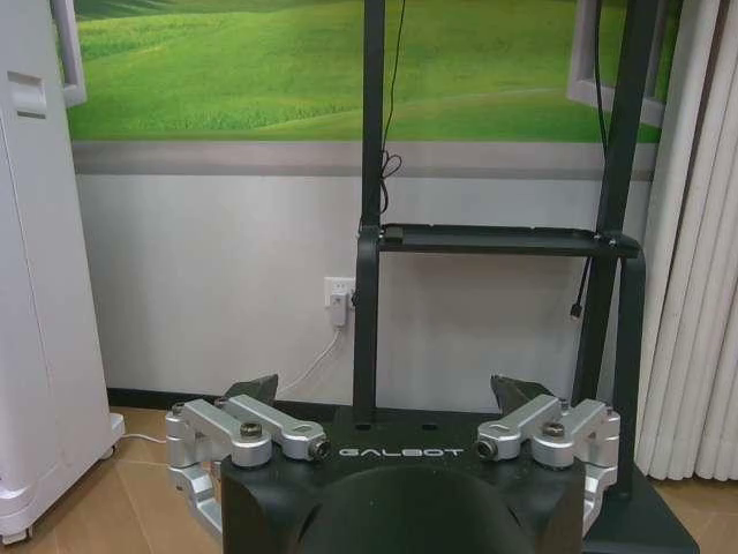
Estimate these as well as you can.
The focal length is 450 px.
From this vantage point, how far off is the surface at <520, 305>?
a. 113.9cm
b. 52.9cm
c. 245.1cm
a. 113.9cm

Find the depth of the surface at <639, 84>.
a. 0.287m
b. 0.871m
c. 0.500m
b. 0.871m

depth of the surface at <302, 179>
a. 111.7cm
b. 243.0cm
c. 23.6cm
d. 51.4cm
a. 111.7cm

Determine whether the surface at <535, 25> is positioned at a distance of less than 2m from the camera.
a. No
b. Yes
b. Yes

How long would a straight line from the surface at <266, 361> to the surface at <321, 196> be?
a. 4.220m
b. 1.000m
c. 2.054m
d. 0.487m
d. 0.487m

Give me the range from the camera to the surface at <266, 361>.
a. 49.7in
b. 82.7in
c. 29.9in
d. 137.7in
a. 49.7in

